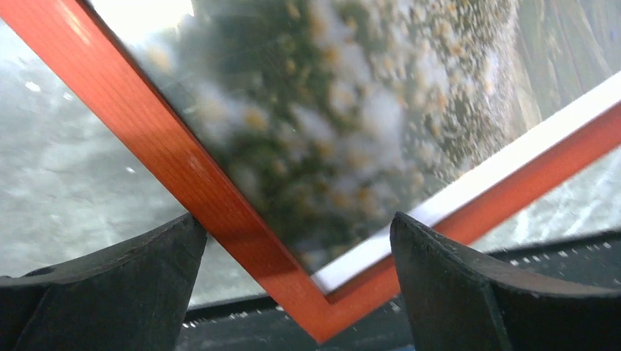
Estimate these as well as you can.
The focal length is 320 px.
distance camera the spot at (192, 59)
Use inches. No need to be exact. 5 inches
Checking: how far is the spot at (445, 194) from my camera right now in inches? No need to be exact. 7 inches
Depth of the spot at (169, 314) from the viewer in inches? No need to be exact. 4 inches
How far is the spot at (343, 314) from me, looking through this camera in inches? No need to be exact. 7 inches
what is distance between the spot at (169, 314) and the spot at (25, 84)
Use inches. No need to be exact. 4 inches
